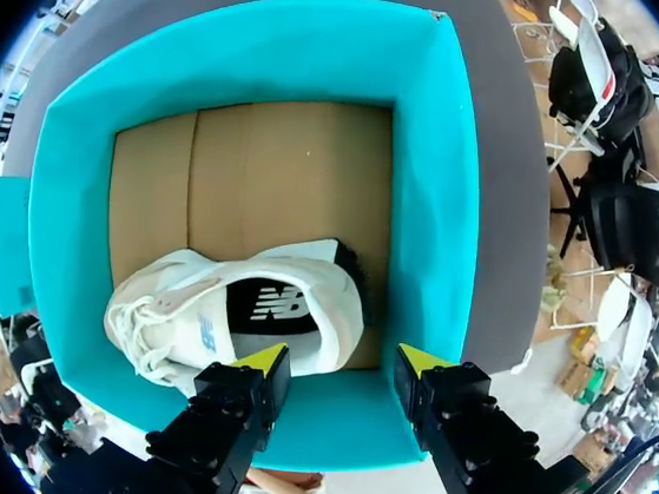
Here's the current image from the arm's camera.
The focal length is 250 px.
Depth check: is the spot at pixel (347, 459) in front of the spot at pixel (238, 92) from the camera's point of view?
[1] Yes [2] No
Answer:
1
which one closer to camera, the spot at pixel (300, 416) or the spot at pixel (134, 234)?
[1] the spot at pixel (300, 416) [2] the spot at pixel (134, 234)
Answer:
1
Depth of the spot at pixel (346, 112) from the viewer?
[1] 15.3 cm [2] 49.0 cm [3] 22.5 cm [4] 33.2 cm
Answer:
3
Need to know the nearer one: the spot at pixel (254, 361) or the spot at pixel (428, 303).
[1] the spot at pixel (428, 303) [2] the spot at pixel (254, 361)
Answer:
2
